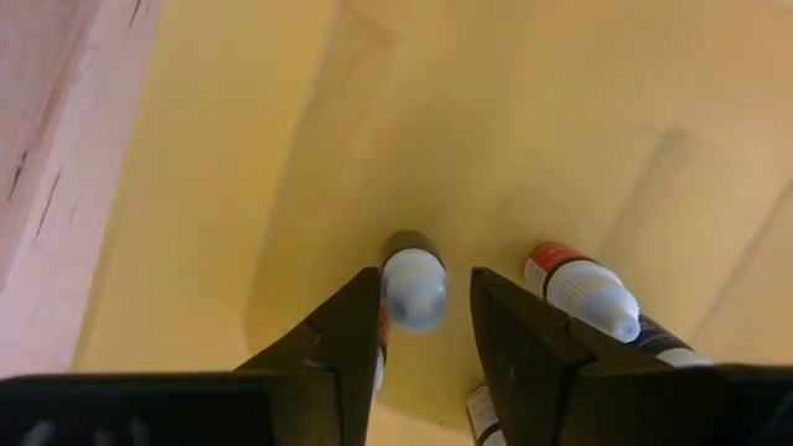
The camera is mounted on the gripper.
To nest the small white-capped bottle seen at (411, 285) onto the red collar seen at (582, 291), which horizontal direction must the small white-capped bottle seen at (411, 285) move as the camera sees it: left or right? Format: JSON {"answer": "right"}
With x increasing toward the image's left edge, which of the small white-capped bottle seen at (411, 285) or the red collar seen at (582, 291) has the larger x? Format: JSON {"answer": "the small white-capped bottle"}
